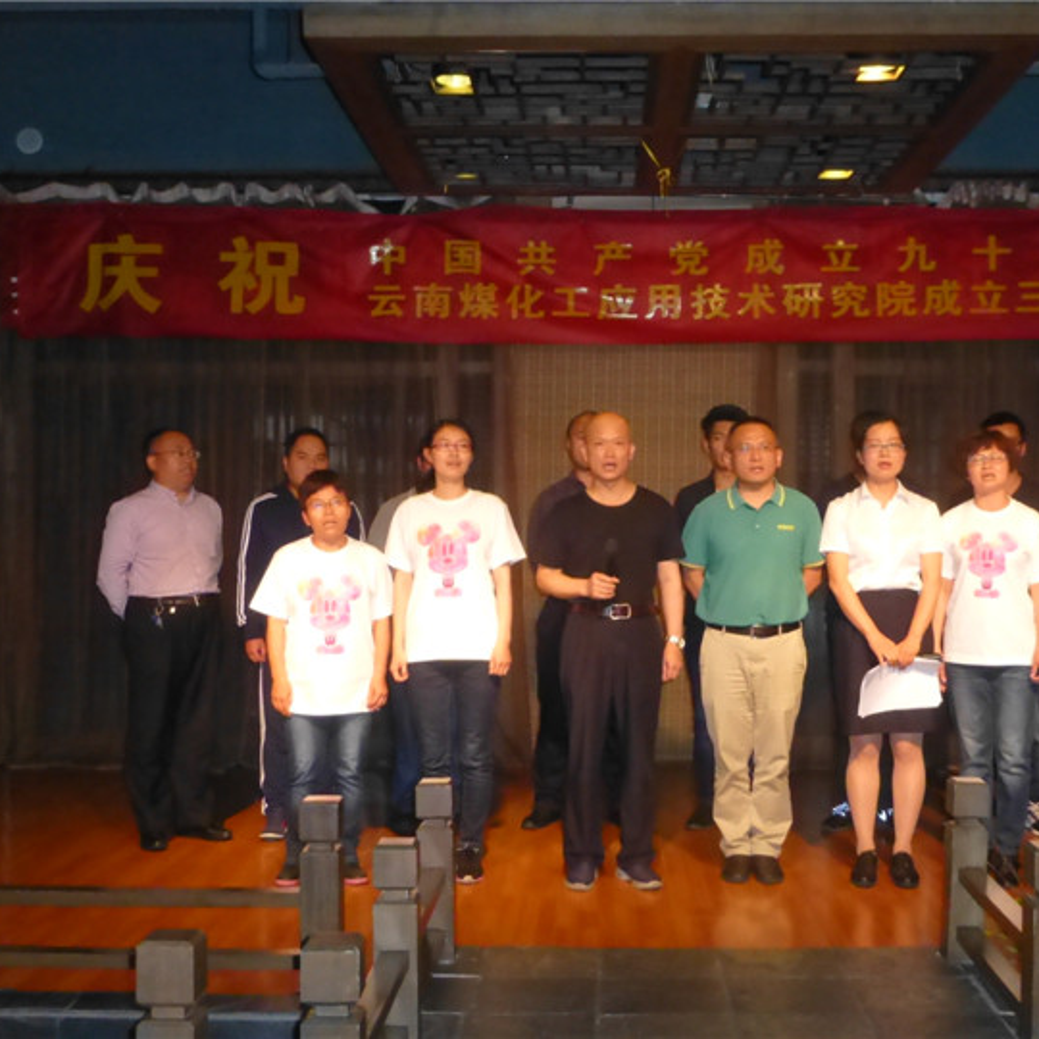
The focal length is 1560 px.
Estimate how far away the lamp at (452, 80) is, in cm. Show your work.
Edge pixels: (430, 82), (474, 82)
Physical size: about 16.7 cm
Size in the image = 474 - 430 = 44 px
Distance = focal length * physical size / size in the image = 1560 * 16.7 / 44 = 592.1 cm
